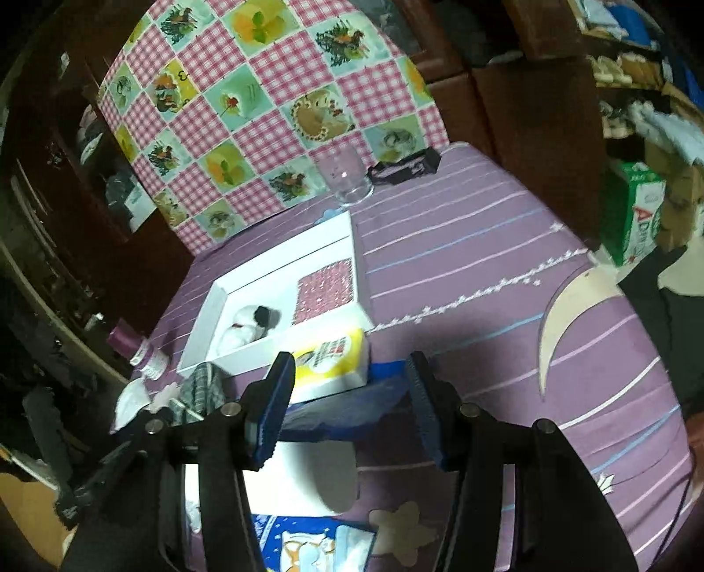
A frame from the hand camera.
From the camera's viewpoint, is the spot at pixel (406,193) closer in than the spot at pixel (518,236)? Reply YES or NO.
NO
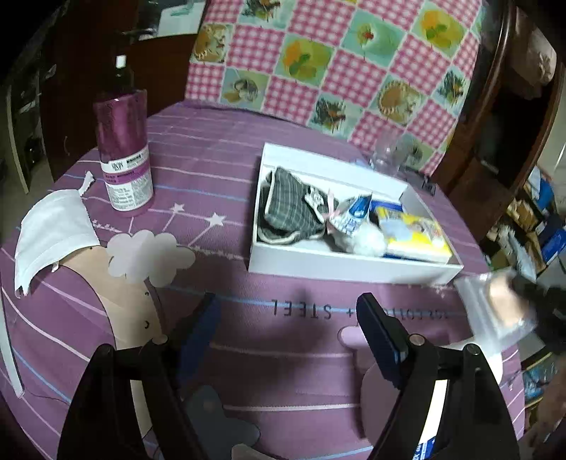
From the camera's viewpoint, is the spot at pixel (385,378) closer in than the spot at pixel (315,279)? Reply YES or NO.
YES
